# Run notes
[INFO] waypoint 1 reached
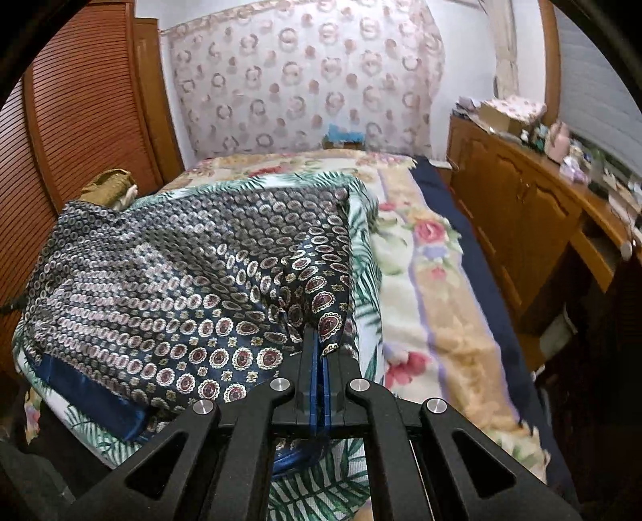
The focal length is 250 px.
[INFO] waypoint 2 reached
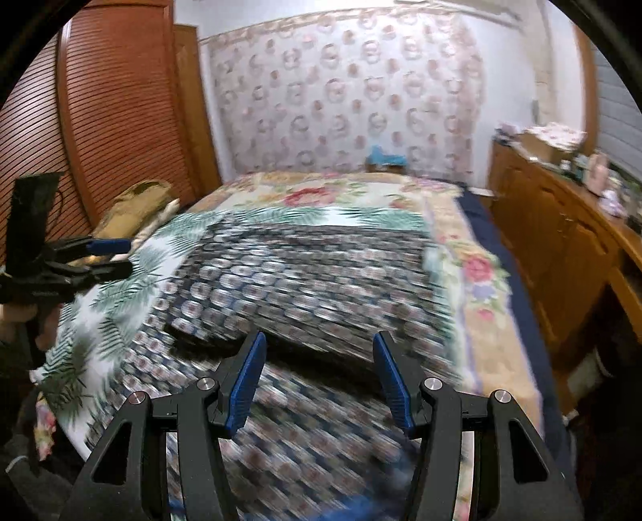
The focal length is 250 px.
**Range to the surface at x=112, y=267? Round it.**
It's 0.15 metres away.

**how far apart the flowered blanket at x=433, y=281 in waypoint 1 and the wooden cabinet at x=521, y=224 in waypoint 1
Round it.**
Close to 0.85 metres.

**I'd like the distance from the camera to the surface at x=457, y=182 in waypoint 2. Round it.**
It's 1.72 metres away.

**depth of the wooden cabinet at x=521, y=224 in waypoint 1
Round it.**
It's about 0.93 metres away.

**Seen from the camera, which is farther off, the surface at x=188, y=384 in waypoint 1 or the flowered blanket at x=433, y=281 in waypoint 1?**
It's the flowered blanket at x=433, y=281 in waypoint 1.

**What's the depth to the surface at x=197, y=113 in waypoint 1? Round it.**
1.73 metres from the camera.

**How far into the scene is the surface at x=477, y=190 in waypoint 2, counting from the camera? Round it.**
1.65 metres from the camera.

